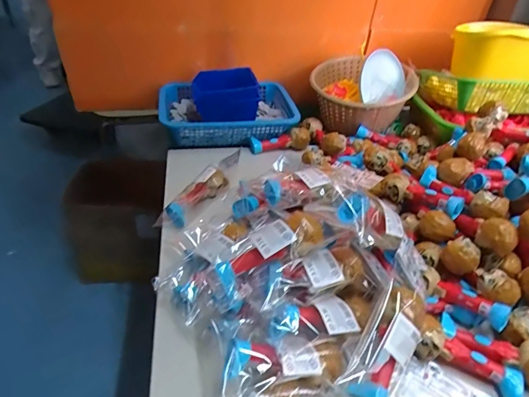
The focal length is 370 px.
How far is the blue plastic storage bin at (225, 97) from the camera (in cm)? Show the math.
Opposite edges: (192, 94), (259, 94)
True size ≈ 14.9 cm
Size in pixels = 259 - 192 = 67 px
Depth = focal length * true size / size in pixels = 370 * 14.9 / 67 = 82.3 cm
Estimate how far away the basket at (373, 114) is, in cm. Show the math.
Opposite edges: (310, 84), (418, 84)
True size ≈ 24.7 cm
Size in pixels = 418 - 310 = 108 px
Depth = focal length * true size / size in pixels = 370 * 24.7 / 108 = 84.6 cm
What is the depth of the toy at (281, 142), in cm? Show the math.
Opposite edges: (249, 143), (310, 137)
True size ≈ 12.8 cm
Size in pixels = sqrt((310 - 249)^2 + (143 - 137)^2) = 61 px
Depth = focal length * true size / size in pixels = 370 * 12.8 / 61 = 77.6 cm
